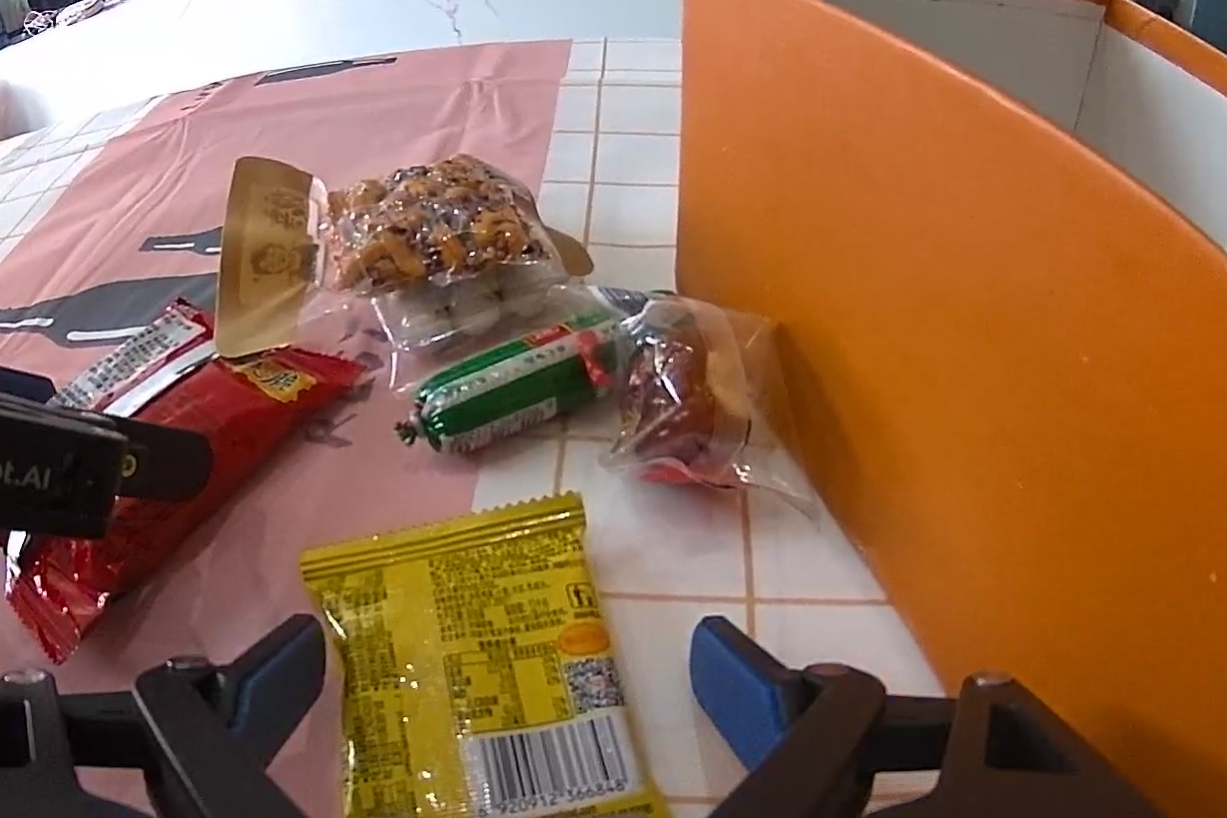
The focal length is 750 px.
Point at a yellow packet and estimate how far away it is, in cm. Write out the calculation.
Location: (477, 659)
Edges: (343, 719), (616, 664)
Size in the image = √((616 - 343)² + (719 - 664)²) = 278 px
Physical size ≈ 5.8 cm
Depth = focal length × physical size / size in the image = 750 × 5.8 / 278 = 15.6 cm
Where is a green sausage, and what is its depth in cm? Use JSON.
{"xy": [512, 395], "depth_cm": 19.3}
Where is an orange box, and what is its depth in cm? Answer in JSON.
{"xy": [971, 340], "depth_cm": 11.4}
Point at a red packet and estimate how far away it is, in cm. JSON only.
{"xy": [236, 433], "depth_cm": 19.5}
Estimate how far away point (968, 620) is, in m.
0.132
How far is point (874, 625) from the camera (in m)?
0.158
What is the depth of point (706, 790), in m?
0.138
